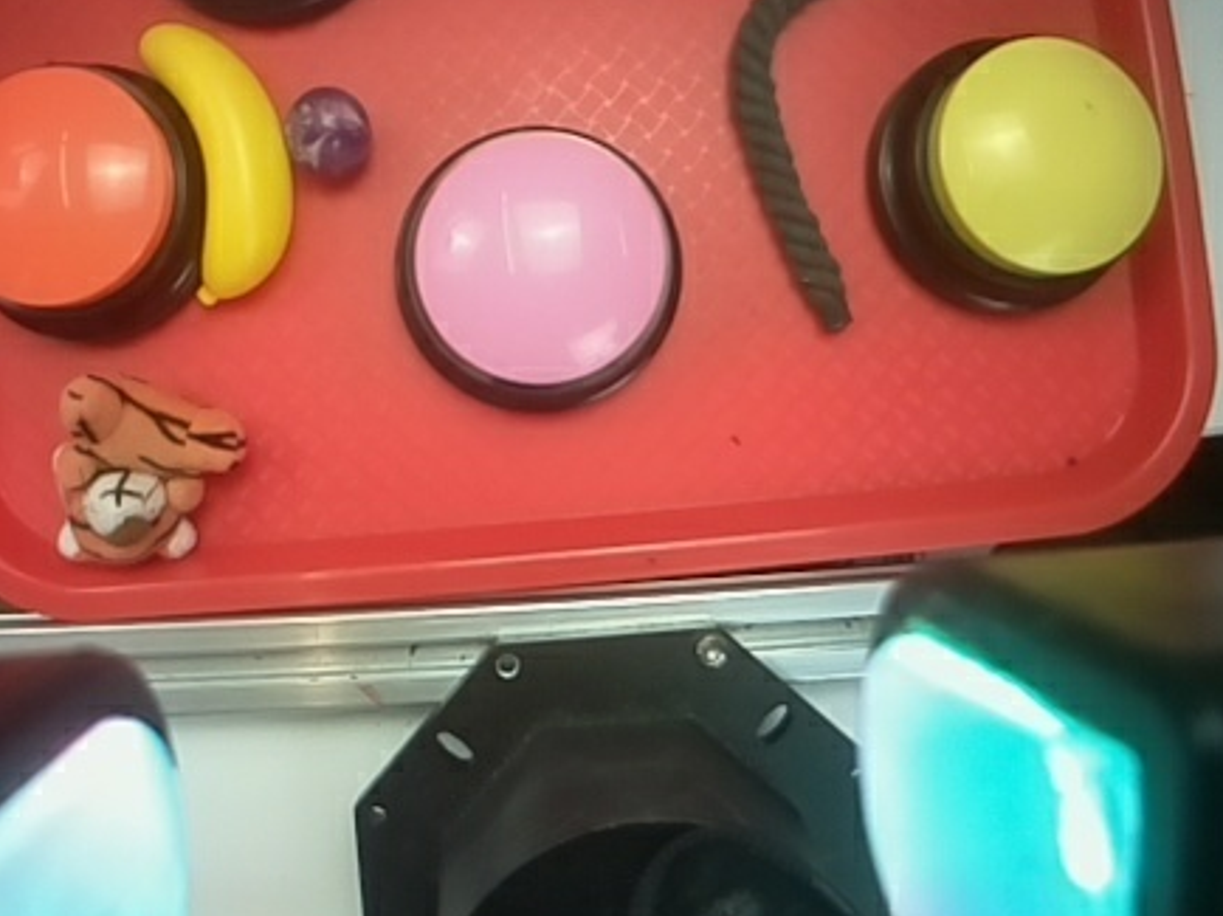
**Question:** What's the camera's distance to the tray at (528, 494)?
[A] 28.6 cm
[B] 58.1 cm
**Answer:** [A]

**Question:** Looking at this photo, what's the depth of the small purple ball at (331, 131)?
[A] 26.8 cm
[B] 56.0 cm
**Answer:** [A]

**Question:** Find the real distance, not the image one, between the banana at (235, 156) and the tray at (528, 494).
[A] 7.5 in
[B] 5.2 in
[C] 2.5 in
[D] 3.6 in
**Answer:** [B]

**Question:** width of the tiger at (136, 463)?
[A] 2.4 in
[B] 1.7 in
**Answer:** [B]

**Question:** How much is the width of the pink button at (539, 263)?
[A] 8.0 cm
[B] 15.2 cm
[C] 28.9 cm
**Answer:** [A]

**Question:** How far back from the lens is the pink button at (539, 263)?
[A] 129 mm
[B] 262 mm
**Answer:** [B]

